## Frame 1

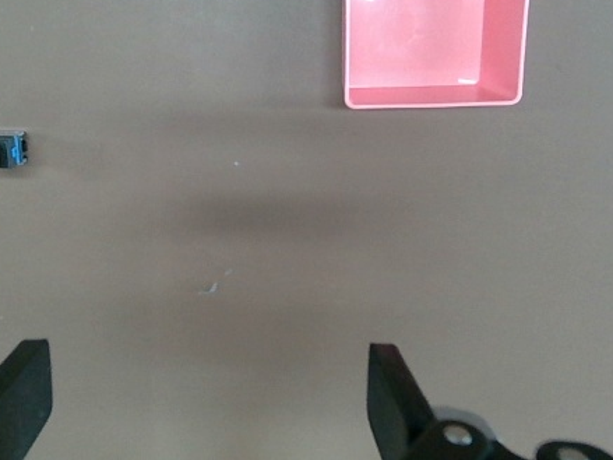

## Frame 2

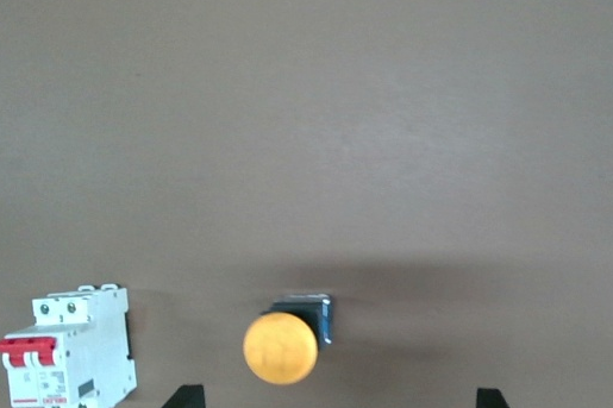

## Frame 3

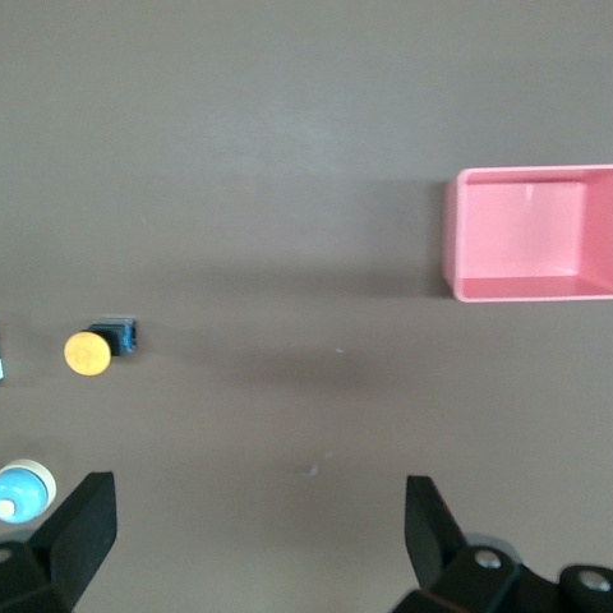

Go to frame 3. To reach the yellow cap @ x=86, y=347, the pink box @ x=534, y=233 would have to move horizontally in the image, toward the left.
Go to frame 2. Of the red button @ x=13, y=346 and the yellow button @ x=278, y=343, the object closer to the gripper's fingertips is the yellow button.
